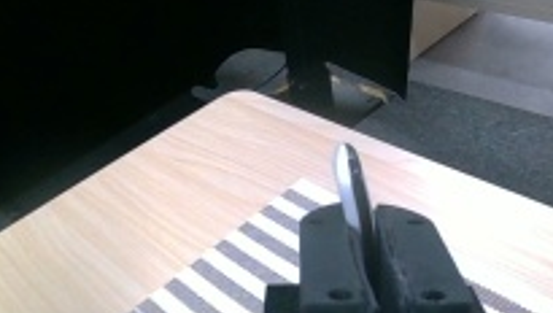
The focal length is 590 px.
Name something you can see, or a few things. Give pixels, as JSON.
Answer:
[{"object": "spoon handle", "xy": [352, 184]}]

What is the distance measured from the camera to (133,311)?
1.252ft

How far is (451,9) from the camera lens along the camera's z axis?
198.4 cm

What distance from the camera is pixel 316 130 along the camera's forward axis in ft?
1.69

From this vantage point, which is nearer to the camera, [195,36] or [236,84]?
[195,36]

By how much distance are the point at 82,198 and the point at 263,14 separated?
1.28 metres

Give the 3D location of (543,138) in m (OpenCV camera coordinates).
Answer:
(0.684, -0.045, 1.473)

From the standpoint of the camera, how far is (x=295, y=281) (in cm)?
37.7

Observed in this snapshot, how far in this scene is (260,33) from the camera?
5.651 feet

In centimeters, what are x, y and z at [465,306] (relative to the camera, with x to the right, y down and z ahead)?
(2.5, 1.9, 7.3)

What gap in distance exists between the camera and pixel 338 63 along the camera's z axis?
1.62 meters

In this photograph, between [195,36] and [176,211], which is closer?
[176,211]

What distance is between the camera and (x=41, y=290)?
1.361 feet

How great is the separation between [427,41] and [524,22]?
349 mm

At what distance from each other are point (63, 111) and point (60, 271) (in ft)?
3.47

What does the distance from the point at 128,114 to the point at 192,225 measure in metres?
1.15

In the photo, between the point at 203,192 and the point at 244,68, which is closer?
the point at 203,192

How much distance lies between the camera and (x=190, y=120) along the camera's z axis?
0.57 meters
